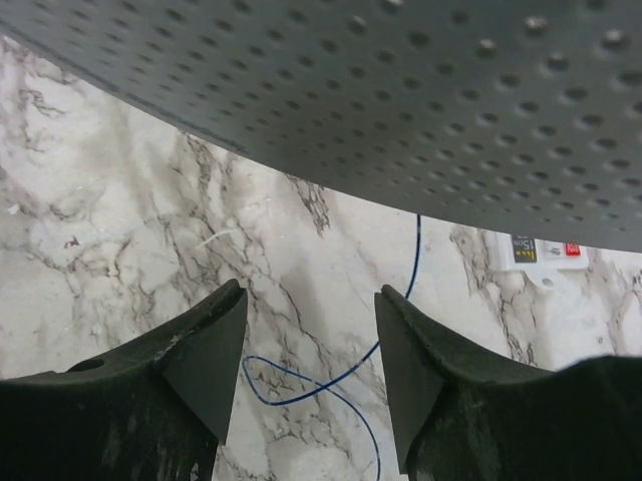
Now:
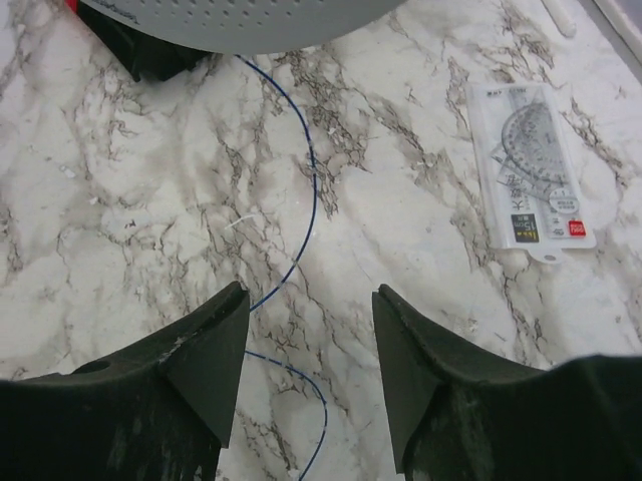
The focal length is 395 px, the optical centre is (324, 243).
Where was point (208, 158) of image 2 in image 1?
[165, 152]
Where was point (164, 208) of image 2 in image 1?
[114, 221]
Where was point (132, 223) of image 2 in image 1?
[74, 242]
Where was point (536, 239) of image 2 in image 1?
[533, 259]
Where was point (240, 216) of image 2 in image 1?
[214, 232]
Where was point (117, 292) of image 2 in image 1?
[67, 333]
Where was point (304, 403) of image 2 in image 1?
[303, 448]
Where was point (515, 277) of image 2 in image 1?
[511, 299]
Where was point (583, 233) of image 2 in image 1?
[578, 253]
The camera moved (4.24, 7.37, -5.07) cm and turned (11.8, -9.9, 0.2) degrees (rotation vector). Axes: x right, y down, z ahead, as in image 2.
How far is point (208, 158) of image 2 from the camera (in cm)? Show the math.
Same point in image 1: (165, 152)
Lens distortion: small
With the camera's turn undone = (165, 152) rotated by (-11.8, 9.9, -0.2) degrees = (243, 238)
Disparity in y = 238 - 158 = 80 px
Pixels from centre = 238 - 243 = -5 px
Depth = (focal length * move down - pixels from centre * move ahead) / disparity = (395 * 7.37 - (-5) * (-5.07)) / 80 = (2911.15 - 25.35) / 80 = 2885.8 / 80 = 36.1 cm
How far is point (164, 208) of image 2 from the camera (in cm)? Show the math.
Same point in image 1: (114, 221)
Lens distortion: small
With the camera's turn undone = (114, 221) rotated by (-11.8, 9.9, -0.2) degrees = (194, 302)
Disparity in y = 302 - 208 = 94 px
Pixels from centre = 302 - 243 = 59 px
Depth = (focal length * move down - pixels from centre * move ahead) / disparity = (395 * 7.37 - 59 * (-5.07)) / 94 = (2911.15 - (-299.13)) / 94 = 3210.28 / 94 = 34.2 cm
